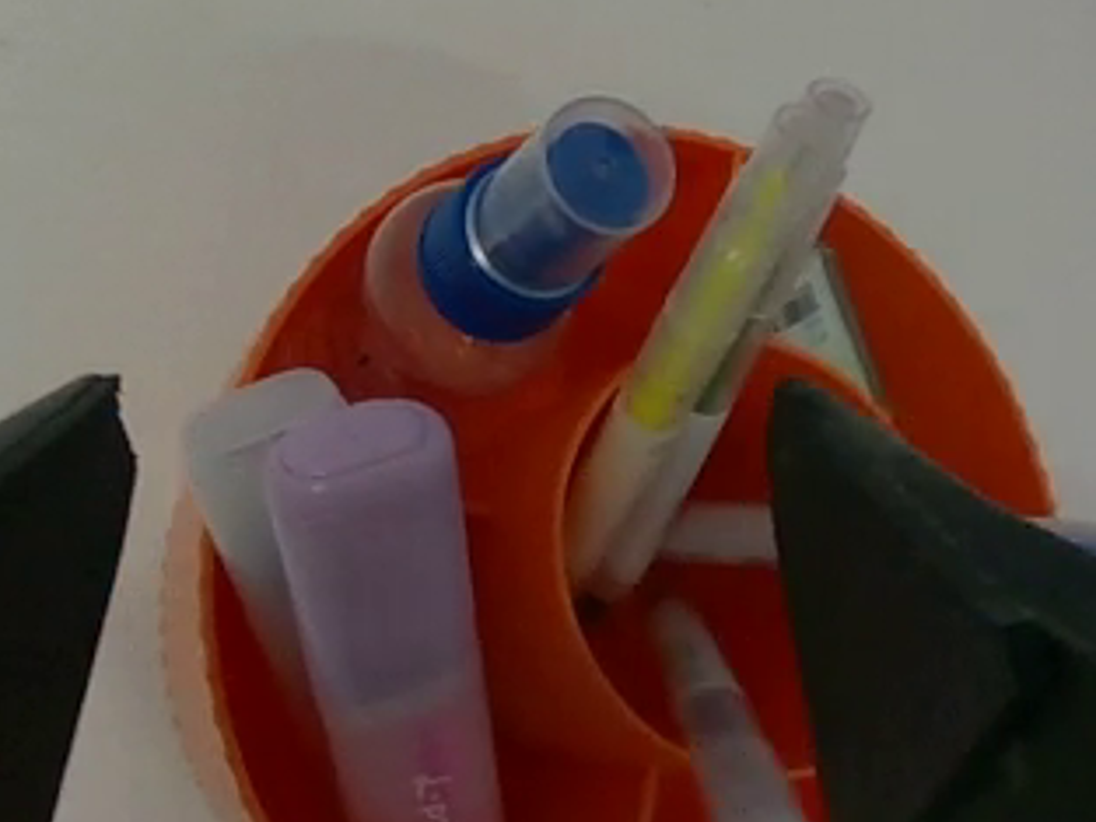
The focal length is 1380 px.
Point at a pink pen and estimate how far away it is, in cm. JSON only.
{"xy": [362, 484], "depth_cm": 16.2}
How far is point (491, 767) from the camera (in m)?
0.202
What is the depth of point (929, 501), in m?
0.105
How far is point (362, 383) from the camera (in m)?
0.205
